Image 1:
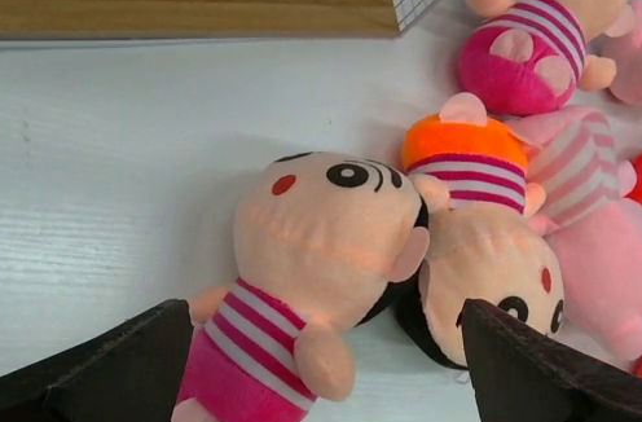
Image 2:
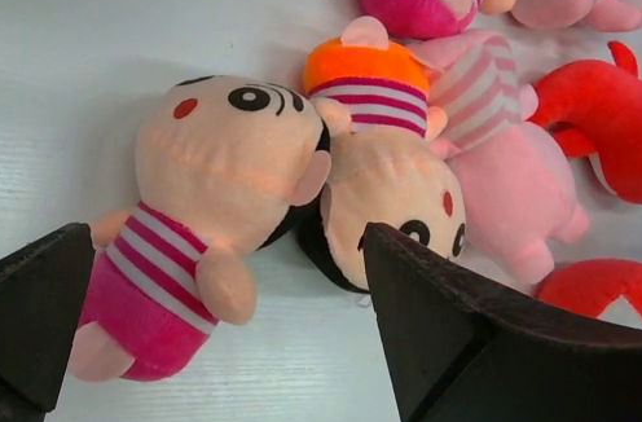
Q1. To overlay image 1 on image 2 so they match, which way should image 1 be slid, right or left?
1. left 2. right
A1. 1

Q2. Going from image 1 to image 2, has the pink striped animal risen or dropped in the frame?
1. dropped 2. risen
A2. 2

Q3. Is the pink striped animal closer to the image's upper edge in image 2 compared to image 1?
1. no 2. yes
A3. 2

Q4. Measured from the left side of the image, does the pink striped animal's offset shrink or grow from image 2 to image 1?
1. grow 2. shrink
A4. 1

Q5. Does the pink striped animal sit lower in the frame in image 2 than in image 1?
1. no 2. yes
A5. 1

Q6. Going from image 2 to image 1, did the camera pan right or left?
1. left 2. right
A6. 1

